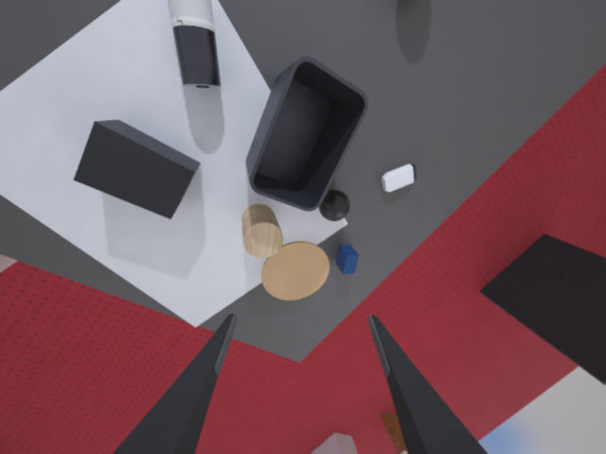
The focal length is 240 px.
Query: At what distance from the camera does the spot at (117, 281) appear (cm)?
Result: 29.2
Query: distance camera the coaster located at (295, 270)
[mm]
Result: 348
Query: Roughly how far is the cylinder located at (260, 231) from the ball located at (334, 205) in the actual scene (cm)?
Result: 9.2
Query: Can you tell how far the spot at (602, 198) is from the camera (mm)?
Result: 1549
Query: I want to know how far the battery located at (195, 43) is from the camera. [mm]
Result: 190
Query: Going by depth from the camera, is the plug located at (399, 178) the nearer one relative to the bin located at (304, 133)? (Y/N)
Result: N
